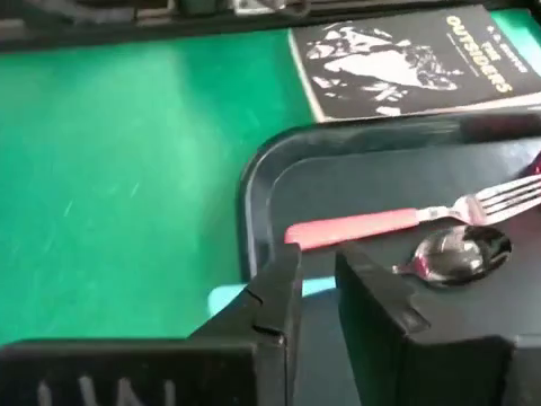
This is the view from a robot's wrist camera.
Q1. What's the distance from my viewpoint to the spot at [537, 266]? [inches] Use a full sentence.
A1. The z-distance from the camera to the spot at [537, 266] is 10 in.

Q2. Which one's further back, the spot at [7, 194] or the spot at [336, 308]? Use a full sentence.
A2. Of the spot at [7, 194] and the spot at [336, 308], the more remote from the camera is the spot at [7, 194].

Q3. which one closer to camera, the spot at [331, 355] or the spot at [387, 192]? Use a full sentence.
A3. Of the spot at [387, 192] and the spot at [331, 355], the one nearer the lens is the spot at [331, 355].

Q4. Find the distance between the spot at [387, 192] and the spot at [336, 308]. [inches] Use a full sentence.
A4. Between the spot at [387, 192] and the spot at [336, 308], the distance is 4 in.

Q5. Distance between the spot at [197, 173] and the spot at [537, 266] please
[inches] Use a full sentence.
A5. The segment joining the spot at [197, 173] and the spot at [537, 266] has a length of 10 in.

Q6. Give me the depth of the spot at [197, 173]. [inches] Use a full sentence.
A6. In this image, the depth of the spot at [197, 173] is roughly 12 in.

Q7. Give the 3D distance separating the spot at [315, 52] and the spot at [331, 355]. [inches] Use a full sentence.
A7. Measured in 3D, the distance from the spot at [315, 52] to the spot at [331, 355] is 10 in.

